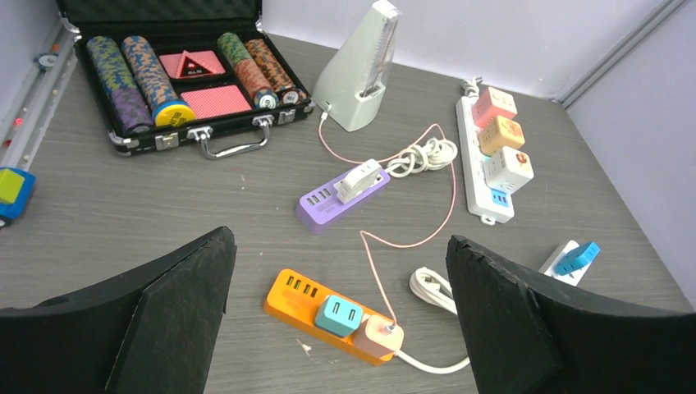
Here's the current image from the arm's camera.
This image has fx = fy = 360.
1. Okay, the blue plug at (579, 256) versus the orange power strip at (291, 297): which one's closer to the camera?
The orange power strip.
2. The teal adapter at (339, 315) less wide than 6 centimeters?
Yes.
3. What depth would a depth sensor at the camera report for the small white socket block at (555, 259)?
59 centimeters.
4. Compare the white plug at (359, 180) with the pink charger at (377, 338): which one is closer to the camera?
The pink charger.
